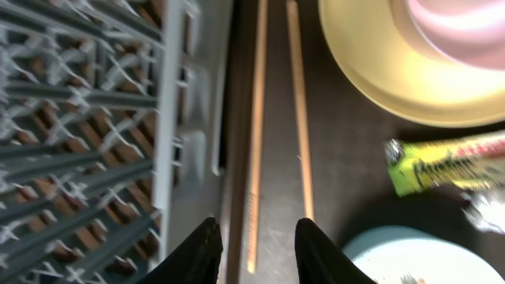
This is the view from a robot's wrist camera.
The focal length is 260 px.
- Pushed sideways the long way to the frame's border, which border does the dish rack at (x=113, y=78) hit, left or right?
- Right
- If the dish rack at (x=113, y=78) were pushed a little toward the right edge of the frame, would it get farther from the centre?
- No
